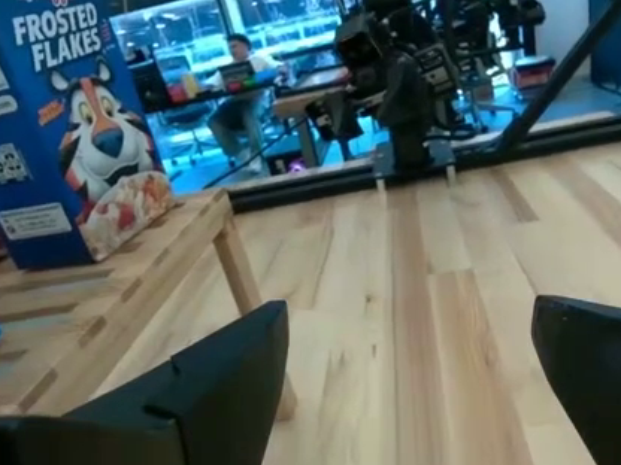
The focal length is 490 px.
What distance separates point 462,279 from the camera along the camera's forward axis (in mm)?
459

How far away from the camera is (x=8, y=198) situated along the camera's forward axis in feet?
0.72

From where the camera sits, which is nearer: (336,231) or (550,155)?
(336,231)

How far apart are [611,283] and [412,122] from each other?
405 mm

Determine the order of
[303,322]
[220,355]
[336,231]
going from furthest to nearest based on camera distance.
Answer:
[336,231] → [303,322] → [220,355]

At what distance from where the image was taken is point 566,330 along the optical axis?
3.33 inches

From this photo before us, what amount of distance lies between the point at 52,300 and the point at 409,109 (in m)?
0.44

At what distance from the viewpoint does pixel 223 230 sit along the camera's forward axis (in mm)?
299

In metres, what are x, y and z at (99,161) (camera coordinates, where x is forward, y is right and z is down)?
(0.229, -0.094, -0.032)

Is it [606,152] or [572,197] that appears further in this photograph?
[606,152]

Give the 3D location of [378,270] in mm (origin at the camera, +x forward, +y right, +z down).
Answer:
(520, 75, 41)

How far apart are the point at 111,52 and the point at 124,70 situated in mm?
10

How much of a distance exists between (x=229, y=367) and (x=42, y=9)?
19.6 cm

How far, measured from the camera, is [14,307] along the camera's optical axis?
20.8 cm

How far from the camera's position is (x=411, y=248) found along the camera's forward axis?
21.61 inches

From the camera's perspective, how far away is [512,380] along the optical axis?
320mm

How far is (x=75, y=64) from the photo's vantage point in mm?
221

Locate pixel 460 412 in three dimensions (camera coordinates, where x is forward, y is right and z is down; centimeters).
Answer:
(30.8, 9.9, 11.9)

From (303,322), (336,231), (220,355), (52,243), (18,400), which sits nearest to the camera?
(220,355)

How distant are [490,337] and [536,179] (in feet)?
1.20

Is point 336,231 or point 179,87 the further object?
point 179,87

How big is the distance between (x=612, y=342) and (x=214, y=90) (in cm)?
371.1

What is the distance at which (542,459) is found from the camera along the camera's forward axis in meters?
0.26
